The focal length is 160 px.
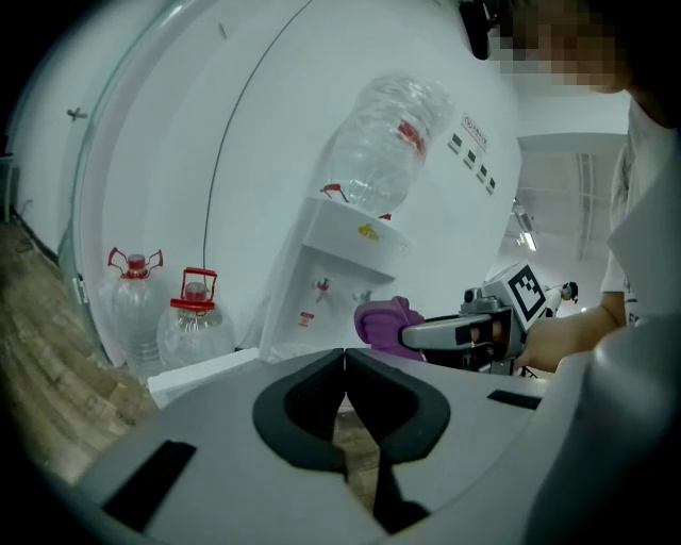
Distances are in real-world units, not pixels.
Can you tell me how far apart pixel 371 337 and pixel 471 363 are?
13.0cm

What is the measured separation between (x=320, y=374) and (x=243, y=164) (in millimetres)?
625

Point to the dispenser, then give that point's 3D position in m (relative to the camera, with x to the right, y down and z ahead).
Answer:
[196,326], at (-0.382, 0.144, 0.323)

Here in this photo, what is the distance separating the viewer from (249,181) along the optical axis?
0.45 metres

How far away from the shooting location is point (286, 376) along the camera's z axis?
0.07 metres

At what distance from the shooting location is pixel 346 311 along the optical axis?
43.1 centimetres

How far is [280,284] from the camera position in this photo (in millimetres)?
328

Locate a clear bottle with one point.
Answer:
(382, 139)

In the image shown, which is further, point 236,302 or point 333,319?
point 236,302

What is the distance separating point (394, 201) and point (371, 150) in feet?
0.50

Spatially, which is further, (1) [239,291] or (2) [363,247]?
(1) [239,291]

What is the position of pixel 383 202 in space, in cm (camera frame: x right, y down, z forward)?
(11.1, -18.4, 40.4)

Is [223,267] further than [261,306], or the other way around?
[261,306]

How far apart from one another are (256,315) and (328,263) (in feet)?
1.54

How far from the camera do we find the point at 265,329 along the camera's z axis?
36.0 centimetres

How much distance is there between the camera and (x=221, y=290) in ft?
1.78

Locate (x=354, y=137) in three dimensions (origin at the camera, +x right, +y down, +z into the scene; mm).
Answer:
(30, -316, 314)

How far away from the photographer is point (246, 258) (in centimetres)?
53.5

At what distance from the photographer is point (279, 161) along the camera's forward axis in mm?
456
